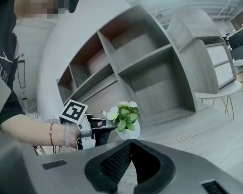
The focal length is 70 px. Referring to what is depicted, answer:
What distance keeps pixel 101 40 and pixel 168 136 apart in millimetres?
494

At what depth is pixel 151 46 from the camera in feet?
1.13

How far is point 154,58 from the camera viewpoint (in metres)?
0.29

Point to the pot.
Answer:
(129, 131)

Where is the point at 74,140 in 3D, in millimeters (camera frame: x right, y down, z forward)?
(-130, 112, 165)

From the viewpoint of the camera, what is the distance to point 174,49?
0.660 feet

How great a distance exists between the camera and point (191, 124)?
0.16 m

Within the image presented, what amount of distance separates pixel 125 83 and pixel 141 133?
23.9cm

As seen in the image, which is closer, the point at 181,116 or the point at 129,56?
the point at 181,116

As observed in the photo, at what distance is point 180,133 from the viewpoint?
0.16 m

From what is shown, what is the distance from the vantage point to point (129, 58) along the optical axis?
1.351 ft

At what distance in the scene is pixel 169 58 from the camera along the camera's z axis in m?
0.30

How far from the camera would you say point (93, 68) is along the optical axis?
1.793ft

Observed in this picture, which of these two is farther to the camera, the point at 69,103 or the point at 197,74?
the point at 197,74

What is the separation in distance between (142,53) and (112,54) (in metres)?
0.16

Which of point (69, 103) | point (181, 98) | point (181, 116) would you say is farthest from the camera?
point (181, 98)

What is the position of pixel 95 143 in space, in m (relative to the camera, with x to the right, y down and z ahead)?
(-0.077, 0.127, 0.183)

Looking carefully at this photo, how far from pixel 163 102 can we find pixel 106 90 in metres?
0.38
